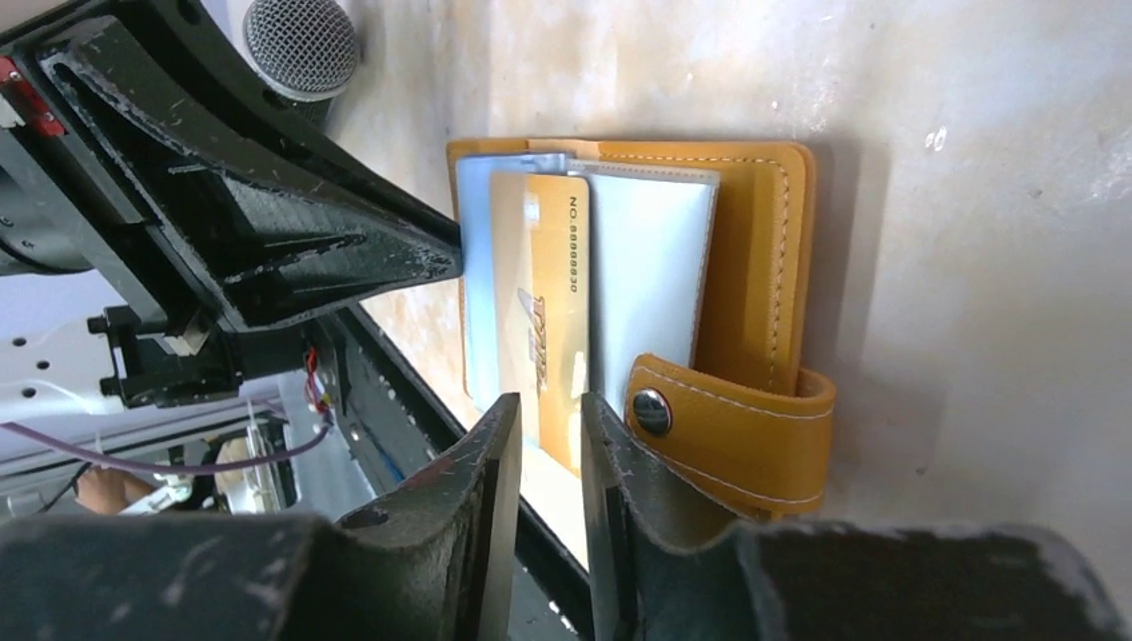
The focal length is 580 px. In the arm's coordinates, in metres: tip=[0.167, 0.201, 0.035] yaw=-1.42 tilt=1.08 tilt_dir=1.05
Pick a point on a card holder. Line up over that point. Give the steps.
Card holder: at (744, 441)
Going straight down, the gripper lands at: (626, 383)
Error right in the picture ≈ 0.055 m
Error up in the picture ≈ 0.012 m (measured parallel to the ground, though from here the point appears below the landing spot)
Picture right, in the arm's axes = (cos(yaw), sin(yaw)) = (cos(-1.42), sin(-1.42)) = (0.150, -0.989)
Picture up, in the arm's axes = (-sin(yaw), cos(yaw)) = (0.989, 0.150)
Move = error right · picture right + error up · picture up = 0.055 · (0.150, -0.989) + 0.012 · (0.989, 0.150) = (0.020, -0.053) m
Goal = tip + move = (0.167, 0.201) + (0.020, -0.053) = (0.187, 0.148) m
Length of the move = √(0.020² + (-0.053)²) = 0.057 m
Already lined up (within 0.02 m)? 0.057 ≥ 0.02, so no
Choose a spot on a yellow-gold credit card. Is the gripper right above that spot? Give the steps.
Yellow-gold credit card: at (539, 203)
Going straight down, the gripper lands at: (626, 383)
Error right in the picture ≈ -0.024 m
Error up in the picture ≈ 0.049 m
Picture right, in the arm's axes = (cos(yaw), sin(yaw)) = (cos(-1.42), sin(-1.42)) = (0.150, -0.989)
Picture up, in the arm's axes = (-sin(yaw), cos(yaw)) = (0.989, 0.150)
Move = error right · picture right + error up · picture up = -0.024 · (0.150, -0.989) + 0.049 · (0.989, 0.150) = (0.045, 0.031) m
Goal = tip + move = (0.167, 0.201) + (0.045, 0.031) = (0.212, 0.232) m
Length of the move = √(0.045² + 0.031²) = 0.055 m
Lined up (within 0.02 m)? 0.055 ≥ 0.02, so no
